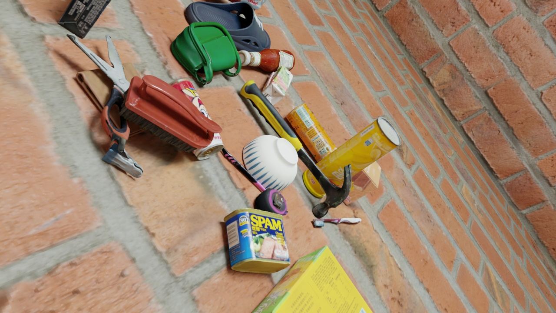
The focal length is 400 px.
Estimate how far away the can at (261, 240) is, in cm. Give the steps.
Edges: (227, 240), (286, 240)
Physical size ≈ 9.3 cm
Size in pixels = 286 - 227 = 59 px
Distance from the camera = focal length * physical size / size in pixels = 400 * 9.3 / 59 = 63.1 cm
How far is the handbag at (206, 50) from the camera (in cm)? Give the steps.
Edges: (187, 26), (235, 76)
Physical size ≈ 14.1 cm
Size in pixels = sqrt((235 - 187)^2 + (76 - 26)^2) = 69 px
Distance from the camera = focal length * physical size / size in pixels = 400 * 14.1 / 69 = 81.7 cm
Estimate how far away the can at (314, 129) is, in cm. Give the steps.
Edges: (293, 108), (327, 155)
Physical size ≈ 13.7 cm
Size in pixels = sqrt((327 - 293)^2 + (155 - 108)^2) = 58 px
Distance from the camera = focal length * physical size / size in pixels = 400 * 13.7 / 58 = 94.5 cm
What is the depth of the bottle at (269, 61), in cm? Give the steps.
Edges: (240, 60), (294, 60)
Physical size ≈ 13.4 cm
Size in pixels = 294 - 240 = 54 px
Distance from the camera = focal length * physical size / size in pixels = 400 * 13.4 / 54 = 99.3 cm
